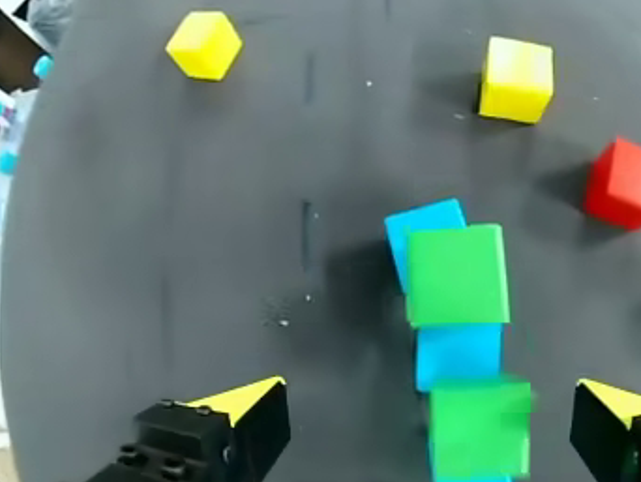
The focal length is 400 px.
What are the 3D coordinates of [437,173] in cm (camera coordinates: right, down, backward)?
(5.5, -3.2, -17.9)

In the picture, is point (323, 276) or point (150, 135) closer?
point (323, 276)

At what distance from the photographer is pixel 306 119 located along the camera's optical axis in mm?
205

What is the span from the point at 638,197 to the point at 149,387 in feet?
0.858

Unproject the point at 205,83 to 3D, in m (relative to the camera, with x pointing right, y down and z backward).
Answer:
(-0.079, -0.098, -0.232)

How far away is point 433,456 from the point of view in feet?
0.338

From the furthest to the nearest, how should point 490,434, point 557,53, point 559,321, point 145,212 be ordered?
1. point 145,212
2. point 557,53
3. point 559,321
4. point 490,434

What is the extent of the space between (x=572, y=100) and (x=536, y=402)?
0.157 m

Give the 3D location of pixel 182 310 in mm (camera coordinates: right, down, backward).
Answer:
(-75, 36, -201)

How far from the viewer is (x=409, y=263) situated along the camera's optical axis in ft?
0.381

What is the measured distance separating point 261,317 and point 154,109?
6.21 inches

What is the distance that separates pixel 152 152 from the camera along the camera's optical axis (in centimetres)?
23.1

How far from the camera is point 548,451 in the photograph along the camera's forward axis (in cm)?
13.8

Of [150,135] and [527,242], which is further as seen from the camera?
[150,135]

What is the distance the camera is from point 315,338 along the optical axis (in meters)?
0.178

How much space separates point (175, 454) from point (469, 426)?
3.20 inches

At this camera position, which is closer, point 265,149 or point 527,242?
point 527,242

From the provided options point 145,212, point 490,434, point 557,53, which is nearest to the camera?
point 490,434

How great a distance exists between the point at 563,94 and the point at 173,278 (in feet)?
0.763

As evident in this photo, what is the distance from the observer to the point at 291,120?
207 mm

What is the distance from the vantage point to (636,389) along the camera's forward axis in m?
0.131

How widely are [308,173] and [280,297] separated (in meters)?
0.062

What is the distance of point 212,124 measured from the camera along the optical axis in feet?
0.727
